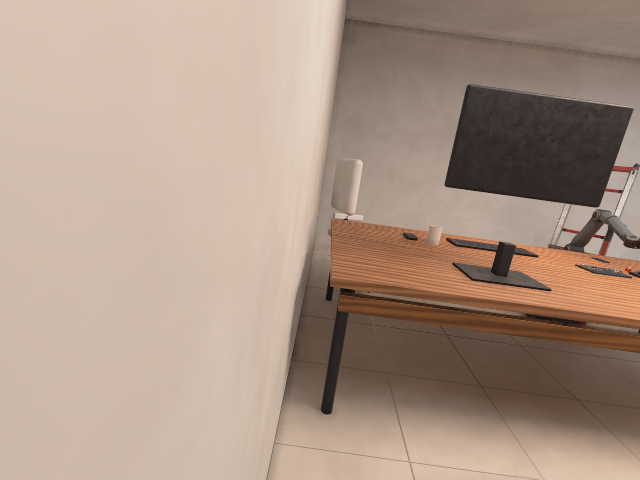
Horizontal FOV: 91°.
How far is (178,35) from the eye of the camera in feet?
0.500

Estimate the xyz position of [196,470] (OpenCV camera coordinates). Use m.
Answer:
(-0.111, 0.207, 0.282)

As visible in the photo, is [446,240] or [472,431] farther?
[446,240]

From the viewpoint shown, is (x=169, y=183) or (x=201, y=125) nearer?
(x=169, y=183)

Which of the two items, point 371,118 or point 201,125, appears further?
point 371,118

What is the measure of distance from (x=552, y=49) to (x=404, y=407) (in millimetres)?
4720

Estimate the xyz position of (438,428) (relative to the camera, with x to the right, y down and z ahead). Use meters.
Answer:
(0.597, 0.950, 1.578)

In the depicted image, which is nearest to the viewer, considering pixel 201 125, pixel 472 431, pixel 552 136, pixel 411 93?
pixel 201 125

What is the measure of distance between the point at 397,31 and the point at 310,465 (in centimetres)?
458.3

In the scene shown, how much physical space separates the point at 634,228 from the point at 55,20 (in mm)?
6299

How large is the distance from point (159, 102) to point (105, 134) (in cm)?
4.0

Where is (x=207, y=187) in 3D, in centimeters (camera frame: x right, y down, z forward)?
(-7.8, -3.6, 21.6)

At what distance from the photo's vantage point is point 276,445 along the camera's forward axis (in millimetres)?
1363

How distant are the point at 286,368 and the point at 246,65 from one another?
1.536 m

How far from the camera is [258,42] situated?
0.290m

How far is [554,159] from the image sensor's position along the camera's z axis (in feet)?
4.956

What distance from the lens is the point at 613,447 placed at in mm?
1611

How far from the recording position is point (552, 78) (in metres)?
4.035

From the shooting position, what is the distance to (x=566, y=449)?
1.557 m

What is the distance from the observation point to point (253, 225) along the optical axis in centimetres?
37.5

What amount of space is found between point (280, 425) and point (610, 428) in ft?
6.012

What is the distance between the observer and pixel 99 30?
10.4 cm

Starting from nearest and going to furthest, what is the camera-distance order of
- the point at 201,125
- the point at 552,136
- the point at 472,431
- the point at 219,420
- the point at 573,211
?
the point at 201,125, the point at 219,420, the point at 552,136, the point at 472,431, the point at 573,211
